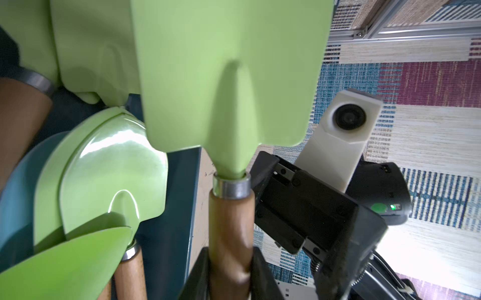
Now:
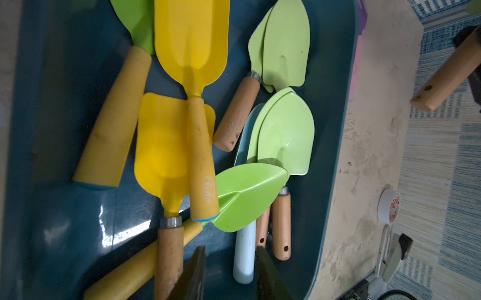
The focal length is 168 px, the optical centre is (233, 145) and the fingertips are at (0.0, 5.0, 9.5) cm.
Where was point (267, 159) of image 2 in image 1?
[90, 222]
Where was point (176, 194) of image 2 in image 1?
out of view
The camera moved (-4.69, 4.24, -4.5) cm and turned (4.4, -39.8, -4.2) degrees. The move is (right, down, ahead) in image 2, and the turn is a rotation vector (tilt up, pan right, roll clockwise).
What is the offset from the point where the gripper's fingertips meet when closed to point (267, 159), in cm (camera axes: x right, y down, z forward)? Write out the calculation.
Same point in image 1: (90, 222)
Lens distortion: small
Corrected for the turn = (90, 222) rotated by (-4.4, 39.8, 4.2) degrees = (225, 212)
Disparity in y = 212 - 159 = 53 px
Pixels from centre = 212 - 145 = 67 px
Depth = (focal length * move down - pixels from centre * move ahead) / disparity = (168 * 4.24 - 67 * (-4.5)) / 53 = (712.32 - (-301.5)) / 53 = 1013.82 / 53 = 19.1 cm
Right of the camera ≈ 4.0 cm
Down from the camera ≈ 1.4 cm
Offset = (right, down, depth) - fingertips = (4.0, 1.4, 19.1) - (0.0, 5.0, 9.5) = (4.0, -3.6, 9.6) cm
Between the fingers? no
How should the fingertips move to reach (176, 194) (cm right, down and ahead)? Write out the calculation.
Same point in image 1: out of view, so can't triangulate
Depth ≈ 15.1 cm
Right of the camera ≈ -5.1 cm
Down from the camera ≈ 4.2 cm
Offset = (right, down, depth) - fingertips = (-5.1, 4.2, 15.1) - (0.0, 5.0, 9.5) = (-5.1, -0.8, 5.6) cm
Between the fingers? no
